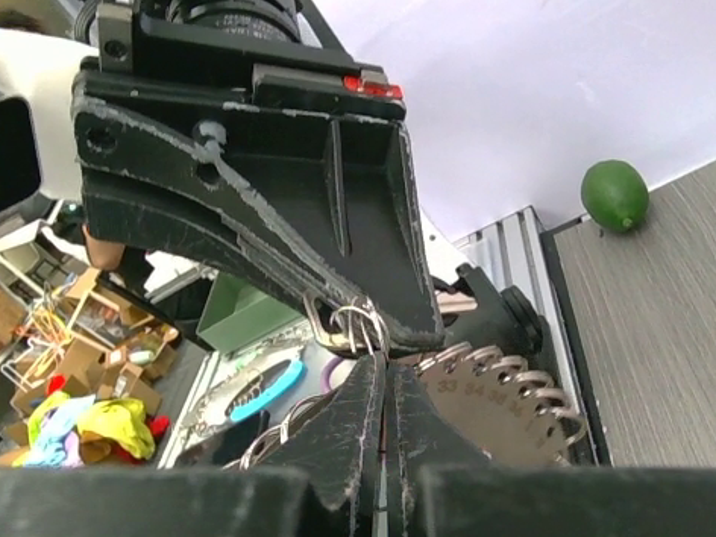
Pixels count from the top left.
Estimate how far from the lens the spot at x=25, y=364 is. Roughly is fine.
140 in
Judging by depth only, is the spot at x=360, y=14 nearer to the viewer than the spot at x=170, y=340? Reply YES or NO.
YES
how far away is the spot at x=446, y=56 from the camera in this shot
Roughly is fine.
26 in
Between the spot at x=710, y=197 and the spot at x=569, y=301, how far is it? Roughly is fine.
7 in
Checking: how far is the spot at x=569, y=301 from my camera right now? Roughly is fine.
23 in
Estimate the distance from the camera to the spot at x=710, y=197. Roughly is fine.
22 in
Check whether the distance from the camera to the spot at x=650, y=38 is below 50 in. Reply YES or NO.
YES
